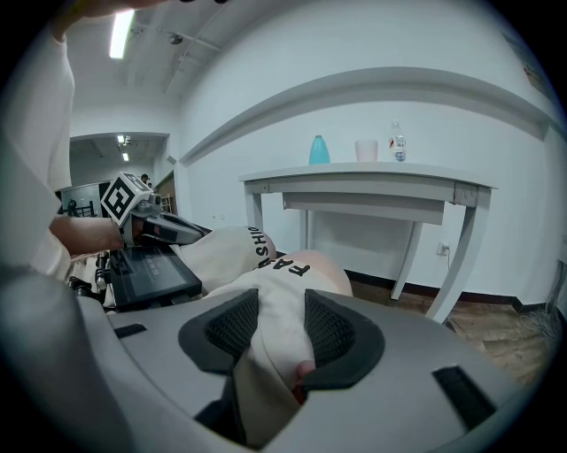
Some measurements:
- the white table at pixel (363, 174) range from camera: 12 in
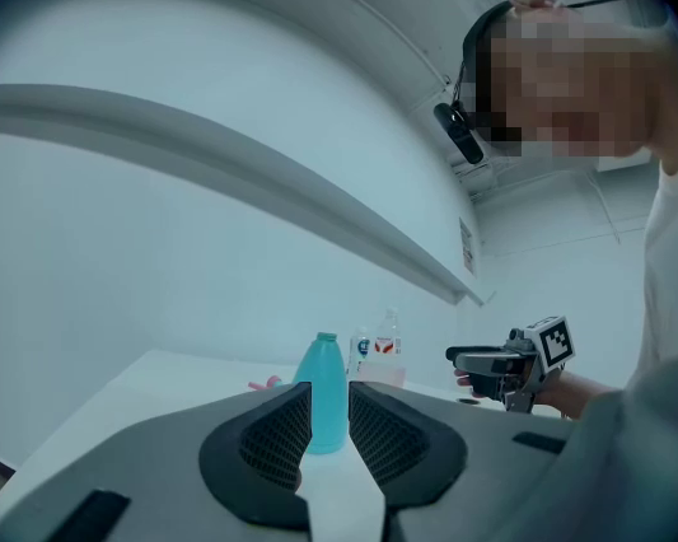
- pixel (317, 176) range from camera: 29 in
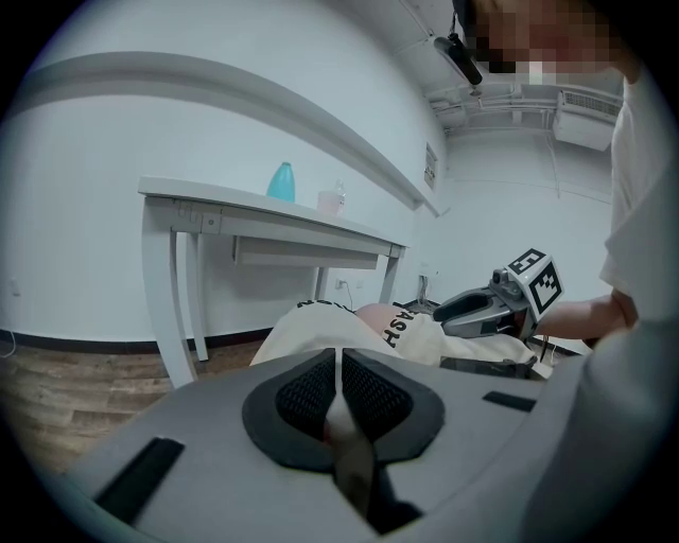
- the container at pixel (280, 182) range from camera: 15 in
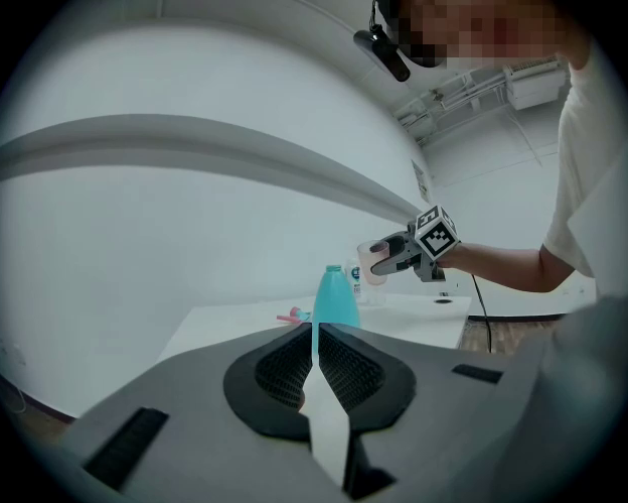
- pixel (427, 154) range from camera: 79 in
